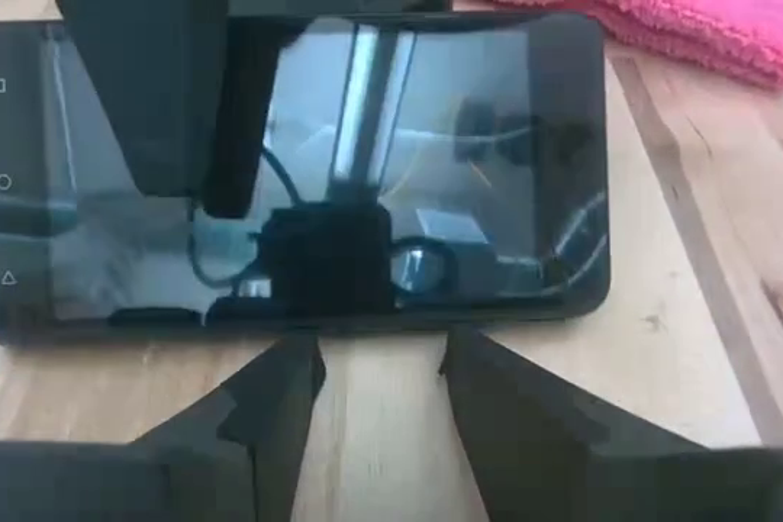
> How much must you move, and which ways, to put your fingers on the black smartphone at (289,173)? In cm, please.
Left by 2.0 centimeters / up by 3.8 centimeters / forward by 0.9 centimeters.
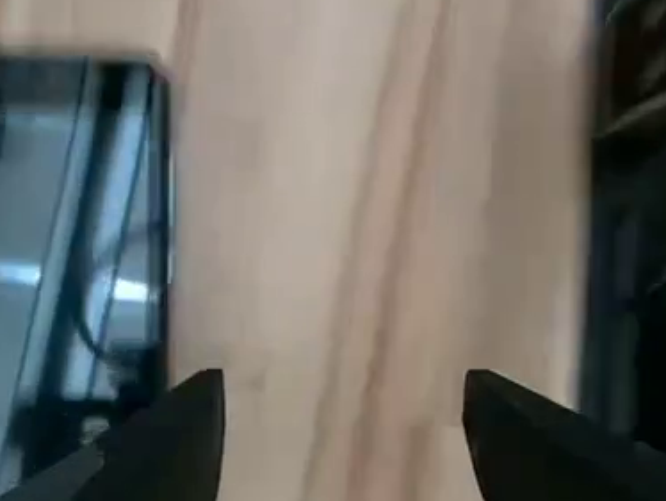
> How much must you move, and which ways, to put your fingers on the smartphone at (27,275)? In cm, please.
Left by 9.1 centimeters / up by 0.3 centimeters / forward by 6.6 centimeters.
